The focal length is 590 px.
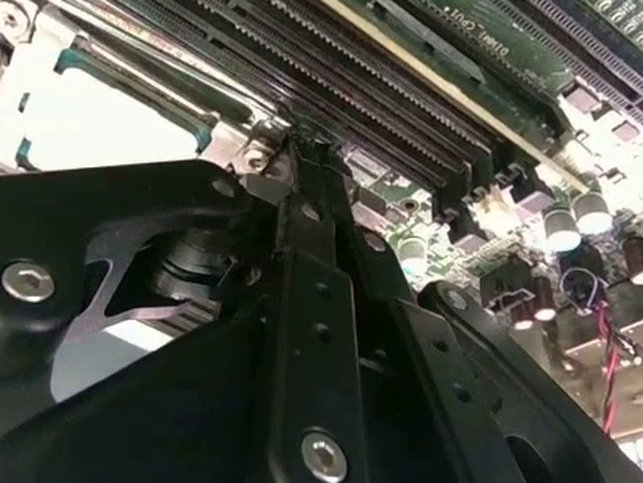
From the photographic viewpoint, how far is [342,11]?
0.300 feet

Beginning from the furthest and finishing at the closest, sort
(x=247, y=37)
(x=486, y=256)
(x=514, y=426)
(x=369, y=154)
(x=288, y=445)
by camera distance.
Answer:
(x=486, y=256)
(x=369, y=154)
(x=247, y=37)
(x=514, y=426)
(x=288, y=445)

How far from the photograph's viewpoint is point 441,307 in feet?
0.38

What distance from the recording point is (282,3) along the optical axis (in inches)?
4.82

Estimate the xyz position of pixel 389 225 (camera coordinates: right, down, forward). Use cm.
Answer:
(2.0, -0.5, 17.5)

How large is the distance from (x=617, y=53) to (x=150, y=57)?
0.331 ft

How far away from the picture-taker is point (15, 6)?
12.4 cm

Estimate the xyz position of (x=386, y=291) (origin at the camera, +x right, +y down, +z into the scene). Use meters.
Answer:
(0.012, 0.009, 0.109)

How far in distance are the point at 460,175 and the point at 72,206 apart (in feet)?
0.33

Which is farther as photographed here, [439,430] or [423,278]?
[423,278]

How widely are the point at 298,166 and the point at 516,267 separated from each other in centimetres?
8.0

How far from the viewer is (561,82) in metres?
0.13

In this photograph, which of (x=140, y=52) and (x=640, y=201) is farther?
(x=640, y=201)

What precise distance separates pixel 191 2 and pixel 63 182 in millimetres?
59

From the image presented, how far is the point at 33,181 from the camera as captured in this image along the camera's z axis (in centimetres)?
8.3

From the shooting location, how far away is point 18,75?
0.14 m

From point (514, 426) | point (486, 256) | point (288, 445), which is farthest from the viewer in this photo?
point (486, 256)

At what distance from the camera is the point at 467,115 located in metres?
0.14

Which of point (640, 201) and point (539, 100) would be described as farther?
point (640, 201)

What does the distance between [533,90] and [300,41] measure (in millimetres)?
54

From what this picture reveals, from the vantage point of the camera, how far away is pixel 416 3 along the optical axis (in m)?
0.12

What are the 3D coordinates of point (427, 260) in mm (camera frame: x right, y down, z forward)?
(33, 6, 187)

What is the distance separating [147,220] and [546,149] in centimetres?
7.9
